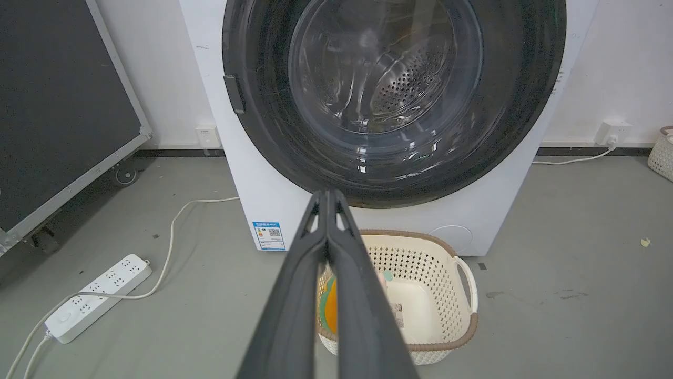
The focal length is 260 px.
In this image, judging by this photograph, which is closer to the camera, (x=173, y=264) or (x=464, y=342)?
(x=464, y=342)

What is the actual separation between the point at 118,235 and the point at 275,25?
2.911 ft

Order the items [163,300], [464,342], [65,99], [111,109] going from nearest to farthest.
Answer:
[464,342]
[163,300]
[65,99]
[111,109]

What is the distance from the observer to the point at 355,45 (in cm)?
41.6

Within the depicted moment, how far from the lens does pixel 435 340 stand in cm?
51.0

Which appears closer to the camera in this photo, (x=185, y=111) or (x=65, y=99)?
(x=65, y=99)

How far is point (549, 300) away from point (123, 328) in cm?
101.3

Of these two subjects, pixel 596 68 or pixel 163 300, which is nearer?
pixel 163 300

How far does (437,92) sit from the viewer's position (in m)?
0.450

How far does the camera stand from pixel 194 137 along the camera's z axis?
1.145 metres

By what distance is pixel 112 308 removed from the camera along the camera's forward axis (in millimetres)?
632

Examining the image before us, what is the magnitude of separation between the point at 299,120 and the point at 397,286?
450 millimetres

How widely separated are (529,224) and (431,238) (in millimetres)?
443

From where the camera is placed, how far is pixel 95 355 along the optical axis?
1.773 feet

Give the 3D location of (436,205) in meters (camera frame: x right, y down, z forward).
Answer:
(0.224, 0.047, 0.554)

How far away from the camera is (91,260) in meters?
0.761

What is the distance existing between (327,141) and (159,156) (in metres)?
1.115

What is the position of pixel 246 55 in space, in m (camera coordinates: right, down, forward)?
(-0.131, -0.194, 0.383)

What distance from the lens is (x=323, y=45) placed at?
0.414 meters

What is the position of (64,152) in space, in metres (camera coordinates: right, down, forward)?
(-0.851, -0.099, 0.774)

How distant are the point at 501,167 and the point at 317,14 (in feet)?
1.398

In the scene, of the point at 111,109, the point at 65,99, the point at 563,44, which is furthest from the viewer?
the point at 111,109

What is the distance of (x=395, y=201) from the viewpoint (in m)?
0.502
